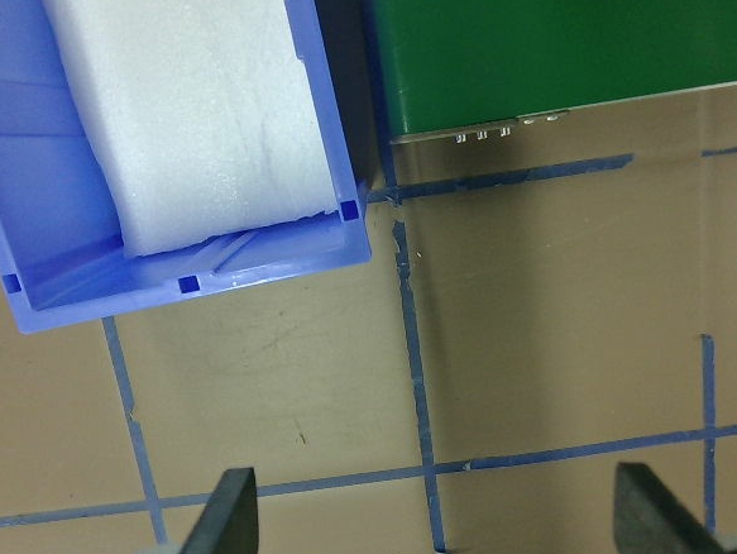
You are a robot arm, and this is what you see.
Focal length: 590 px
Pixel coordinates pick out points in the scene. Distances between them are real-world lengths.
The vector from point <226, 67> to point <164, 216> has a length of 0.113 meters.
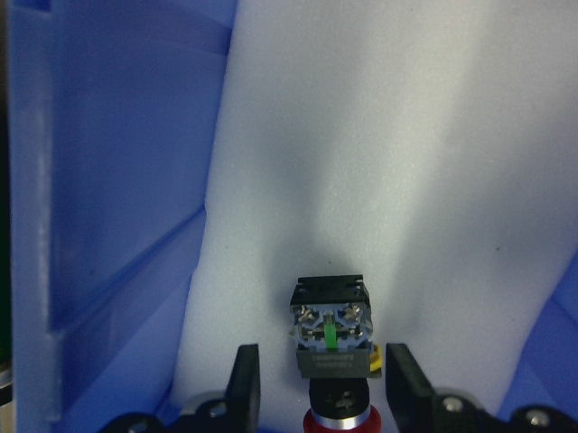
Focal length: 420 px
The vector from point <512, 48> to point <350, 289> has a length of 0.122 meters.
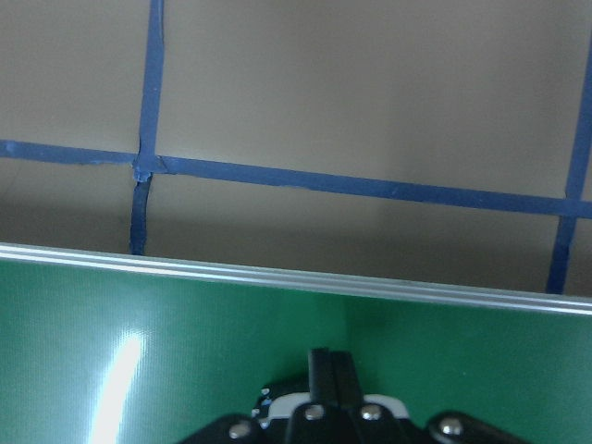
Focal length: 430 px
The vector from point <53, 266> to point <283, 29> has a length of 0.167 meters.
